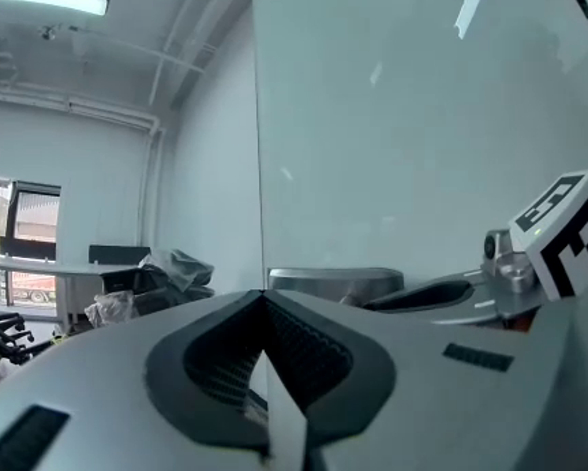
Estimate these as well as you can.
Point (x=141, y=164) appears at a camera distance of 95.4in.
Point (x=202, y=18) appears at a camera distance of 47.5in.
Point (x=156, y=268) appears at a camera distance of 43.7in.
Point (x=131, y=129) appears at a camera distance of 88.3in.
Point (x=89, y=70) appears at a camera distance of 57.4in.
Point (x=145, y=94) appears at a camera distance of 85.4in.
